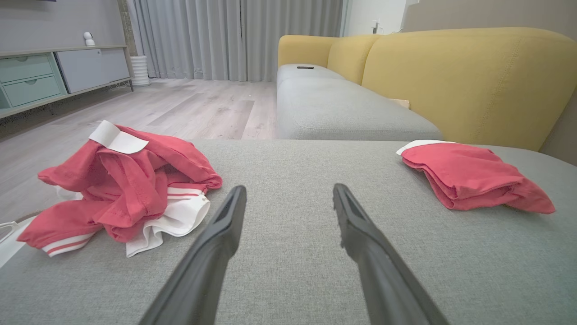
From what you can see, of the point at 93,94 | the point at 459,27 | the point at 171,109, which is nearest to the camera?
the point at 459,27

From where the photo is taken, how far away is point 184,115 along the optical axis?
1878 mm

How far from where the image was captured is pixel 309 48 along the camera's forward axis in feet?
8.877

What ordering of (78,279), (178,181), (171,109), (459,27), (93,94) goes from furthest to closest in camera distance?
(93,94)
(171,109)
(459,27)
(178,181)
(78,279)

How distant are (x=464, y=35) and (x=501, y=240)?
0.882 metres

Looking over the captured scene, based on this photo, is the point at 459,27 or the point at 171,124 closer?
the point at 459,27

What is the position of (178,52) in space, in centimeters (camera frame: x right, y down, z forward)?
(-175.0, -191.2, 344.8)

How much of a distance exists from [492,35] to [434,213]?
787mm

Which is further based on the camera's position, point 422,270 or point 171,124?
point 171,124

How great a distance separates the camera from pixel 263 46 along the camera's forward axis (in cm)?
349.8

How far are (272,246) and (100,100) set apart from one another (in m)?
2.911

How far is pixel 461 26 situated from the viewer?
44.23 inches

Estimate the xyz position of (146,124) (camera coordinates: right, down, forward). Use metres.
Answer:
(-1.085, -0.361, 1.656)

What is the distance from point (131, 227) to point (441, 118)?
1018 millimetres

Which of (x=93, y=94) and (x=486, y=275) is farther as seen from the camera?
(x=93, y=94)

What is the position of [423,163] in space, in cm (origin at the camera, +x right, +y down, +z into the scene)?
(21.2, -1.3, 34.3)

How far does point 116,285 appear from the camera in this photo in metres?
0.201

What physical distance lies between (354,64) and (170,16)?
3070 millimetres

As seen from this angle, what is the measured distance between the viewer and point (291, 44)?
2704 mm

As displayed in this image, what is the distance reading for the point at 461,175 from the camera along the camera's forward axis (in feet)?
1.020

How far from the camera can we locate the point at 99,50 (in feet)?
6.719

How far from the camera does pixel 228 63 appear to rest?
3.580 m

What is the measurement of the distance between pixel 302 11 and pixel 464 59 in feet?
10.790
